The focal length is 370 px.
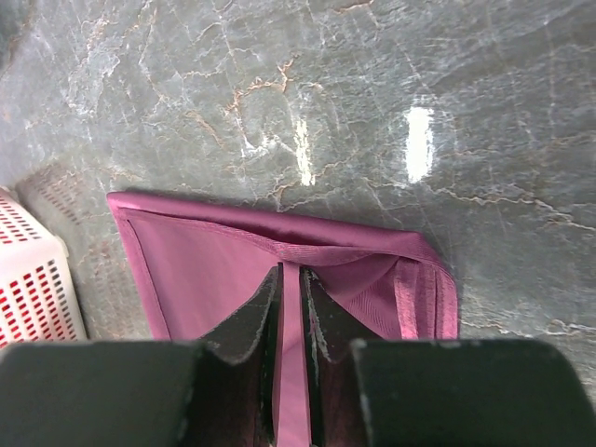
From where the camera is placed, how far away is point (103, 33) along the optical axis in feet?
0.717

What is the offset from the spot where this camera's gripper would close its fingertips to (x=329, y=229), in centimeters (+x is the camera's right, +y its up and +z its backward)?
(1.6, 1.9, -0.7)

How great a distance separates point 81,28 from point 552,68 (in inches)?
10.29

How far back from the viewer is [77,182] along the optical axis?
0.328 metres

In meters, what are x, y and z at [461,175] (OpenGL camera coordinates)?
(0.055, 0.016, -0.120)

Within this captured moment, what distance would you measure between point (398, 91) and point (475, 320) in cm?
8.9

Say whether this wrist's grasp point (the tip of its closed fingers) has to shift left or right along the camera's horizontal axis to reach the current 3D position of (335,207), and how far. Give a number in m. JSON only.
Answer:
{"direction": "right", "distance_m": 0.019}

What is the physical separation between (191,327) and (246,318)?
20.0 centimetres

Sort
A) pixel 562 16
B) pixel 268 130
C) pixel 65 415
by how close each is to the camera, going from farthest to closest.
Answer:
1. pixel 268 130
2. pixel 562 16
3. pixel 65 415

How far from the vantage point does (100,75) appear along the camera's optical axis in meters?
0.239

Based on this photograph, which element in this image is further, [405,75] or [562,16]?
[405,75]

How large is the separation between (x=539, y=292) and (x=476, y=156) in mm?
50

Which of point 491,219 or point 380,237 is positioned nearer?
point 491,219

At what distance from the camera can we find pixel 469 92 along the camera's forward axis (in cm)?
11.0

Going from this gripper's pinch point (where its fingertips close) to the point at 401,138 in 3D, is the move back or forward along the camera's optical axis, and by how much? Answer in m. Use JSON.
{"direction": "back", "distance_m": 0.021}

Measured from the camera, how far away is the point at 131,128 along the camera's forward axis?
238mm

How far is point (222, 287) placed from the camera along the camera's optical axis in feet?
0.757

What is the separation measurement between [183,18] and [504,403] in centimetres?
19.6

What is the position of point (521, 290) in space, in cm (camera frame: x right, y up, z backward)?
(7.6, -2.2, -12.2)

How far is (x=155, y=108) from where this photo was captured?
21.3 cm

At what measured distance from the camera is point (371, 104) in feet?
0.430

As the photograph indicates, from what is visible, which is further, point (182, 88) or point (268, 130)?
point (182, 88)

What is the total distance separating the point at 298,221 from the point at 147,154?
0.418 feet

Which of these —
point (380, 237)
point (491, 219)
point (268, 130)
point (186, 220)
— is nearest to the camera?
point (491, 219)

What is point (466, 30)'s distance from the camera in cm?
10.5

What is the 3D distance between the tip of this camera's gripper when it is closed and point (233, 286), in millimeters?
84

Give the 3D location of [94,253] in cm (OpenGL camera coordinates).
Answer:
(-20.5, -3.0, -36.8)
